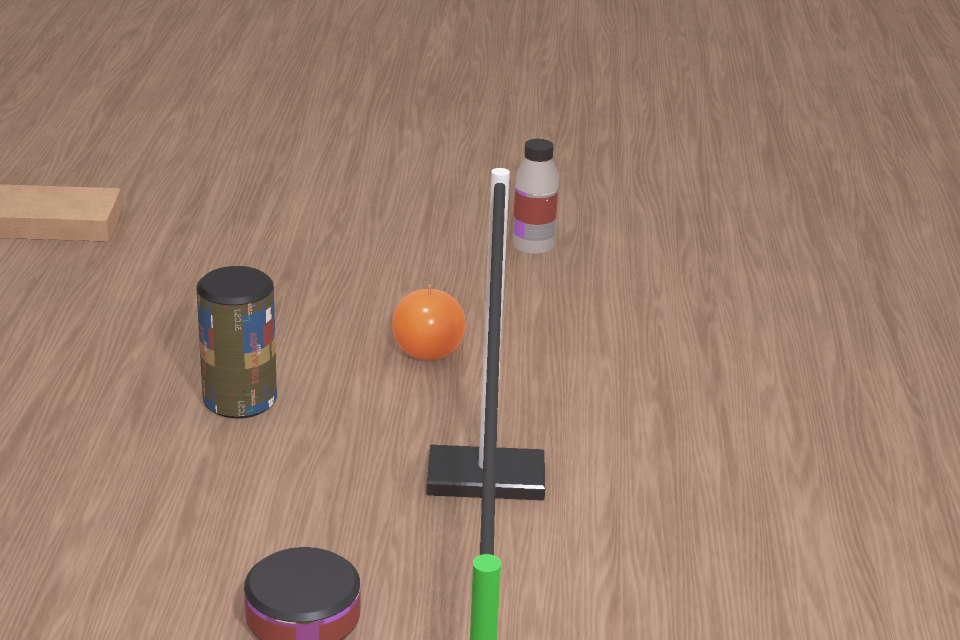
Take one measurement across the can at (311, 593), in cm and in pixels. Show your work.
True size ≈ 8.3 cm
Edges: (244, 593), (359, 593)
Apparent size = 359 - 244 = 115 px
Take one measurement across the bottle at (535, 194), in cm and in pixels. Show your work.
True size ≈ 12.2 cm
Edges: (532, 252), (539, 139)
Apparent size = √((539 - 532)² + (252 - 139)²) = 113 px
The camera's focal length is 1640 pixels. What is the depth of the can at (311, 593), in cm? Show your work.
Depth = focal length · true size / apparent size = 1640 · 8.3 / 115 = 118.4 cm
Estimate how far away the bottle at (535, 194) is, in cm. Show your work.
Depth = focal length · true size / apparent size = 1640 · 12.2 / 113 = 177.1 cm
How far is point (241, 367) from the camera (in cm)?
141.9
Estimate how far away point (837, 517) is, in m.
1.355
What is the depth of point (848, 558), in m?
1.307
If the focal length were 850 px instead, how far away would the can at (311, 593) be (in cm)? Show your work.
Depth = focal length · true size / apparent size = 850 · 8.3 / 115 = 61.3 cm
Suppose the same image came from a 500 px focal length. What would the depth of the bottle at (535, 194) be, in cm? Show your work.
Depth = focal length · true size / apparent size = 500 · 12.2 / 113 = 54.0 cm
